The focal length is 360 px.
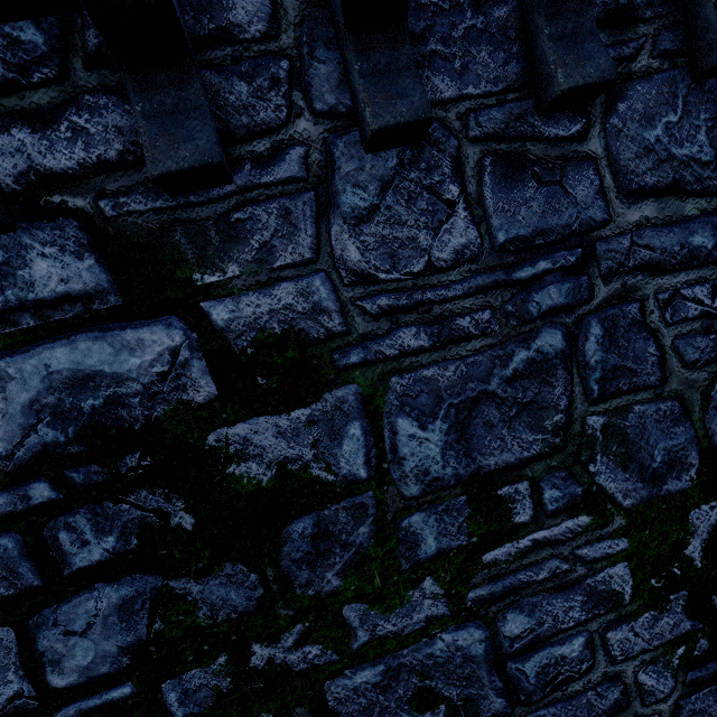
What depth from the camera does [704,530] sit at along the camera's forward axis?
2.48 m

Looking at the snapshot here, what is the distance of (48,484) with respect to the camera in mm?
1801

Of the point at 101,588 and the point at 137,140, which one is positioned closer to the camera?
the point at 137,140

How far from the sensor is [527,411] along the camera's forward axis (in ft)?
7.11

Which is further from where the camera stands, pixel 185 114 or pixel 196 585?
pixel 196 585

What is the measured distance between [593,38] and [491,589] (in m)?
3.15

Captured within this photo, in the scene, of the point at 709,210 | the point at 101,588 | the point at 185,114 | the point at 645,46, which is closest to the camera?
the point at 185,114

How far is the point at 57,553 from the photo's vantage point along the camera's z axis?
1.84 meters

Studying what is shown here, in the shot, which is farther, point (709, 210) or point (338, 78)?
point (709, 210)

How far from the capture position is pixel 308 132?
1807 millimetres

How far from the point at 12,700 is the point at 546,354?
3477 mm

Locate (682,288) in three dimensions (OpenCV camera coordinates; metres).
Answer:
(2.03, -0.44, 2.24)

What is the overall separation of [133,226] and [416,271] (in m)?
1.43

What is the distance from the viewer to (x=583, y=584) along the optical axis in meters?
2.37

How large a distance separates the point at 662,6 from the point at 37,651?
490cm

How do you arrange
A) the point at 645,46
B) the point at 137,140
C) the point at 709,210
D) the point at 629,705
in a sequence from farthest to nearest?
the point at 629,705
the point at 709,210
the point at 645,46
the point at 137,140

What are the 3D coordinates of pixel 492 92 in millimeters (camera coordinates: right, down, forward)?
(719, -1429, 1926)

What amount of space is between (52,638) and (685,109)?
4600mm

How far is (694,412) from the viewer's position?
2357 mm

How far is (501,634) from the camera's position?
2316 mm

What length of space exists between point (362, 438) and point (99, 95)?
6.87ft

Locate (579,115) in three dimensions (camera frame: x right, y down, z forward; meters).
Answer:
(1.24, -1.36, 2.02)

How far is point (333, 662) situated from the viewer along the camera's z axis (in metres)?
2.15
